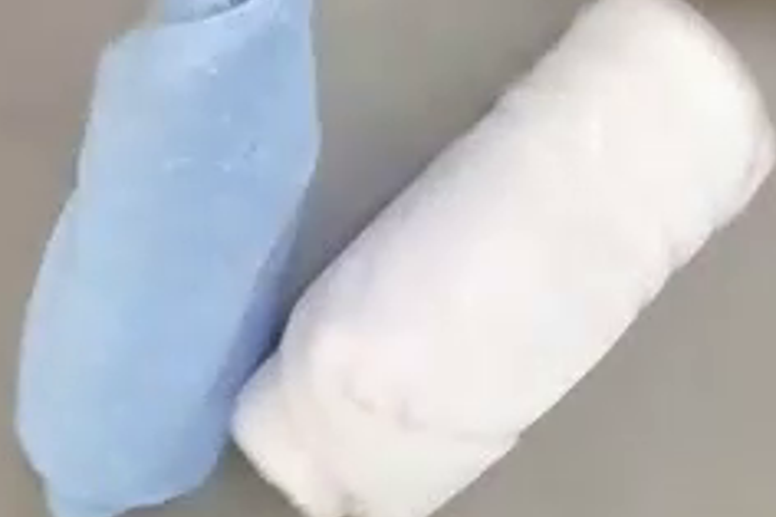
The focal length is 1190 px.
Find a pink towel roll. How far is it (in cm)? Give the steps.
Location: (491, 284)
Opposite edges: (285, 491), (729, 46)
Apparent size = √((729 − 285)² + (491 − 46)²) = 629 px
Actual size ≈ 21.9 cm
Depth = focal length × actual size / apparent size = 1190 × 21.9 / 629 = 41.4 cm
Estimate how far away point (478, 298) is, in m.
0.39
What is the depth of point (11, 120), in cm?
46.1
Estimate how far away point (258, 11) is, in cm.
27.2
